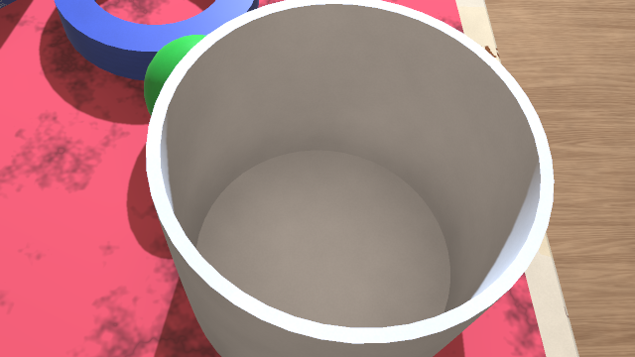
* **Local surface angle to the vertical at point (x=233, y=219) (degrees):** 90
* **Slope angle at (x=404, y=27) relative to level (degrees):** 89
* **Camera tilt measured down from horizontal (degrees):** 59
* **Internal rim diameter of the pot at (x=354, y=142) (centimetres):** 12.7
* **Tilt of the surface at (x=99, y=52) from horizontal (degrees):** 90
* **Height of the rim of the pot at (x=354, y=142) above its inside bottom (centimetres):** 9.8
